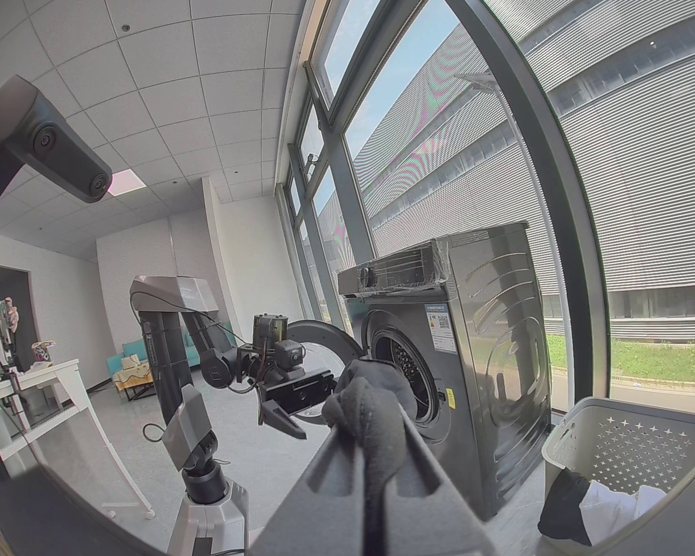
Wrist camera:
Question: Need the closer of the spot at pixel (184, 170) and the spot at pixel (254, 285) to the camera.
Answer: The spot at pixel (184, 170), I think.

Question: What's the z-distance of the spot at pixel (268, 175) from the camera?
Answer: Around 4.44 m.

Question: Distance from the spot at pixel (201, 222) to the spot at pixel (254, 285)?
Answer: Roughly 1.83 m in a straight line.

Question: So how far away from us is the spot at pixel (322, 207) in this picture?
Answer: Roughly 3.21 m from the viewpoint.

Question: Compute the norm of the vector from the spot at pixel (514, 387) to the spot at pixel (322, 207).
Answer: Close to 3.07 m.

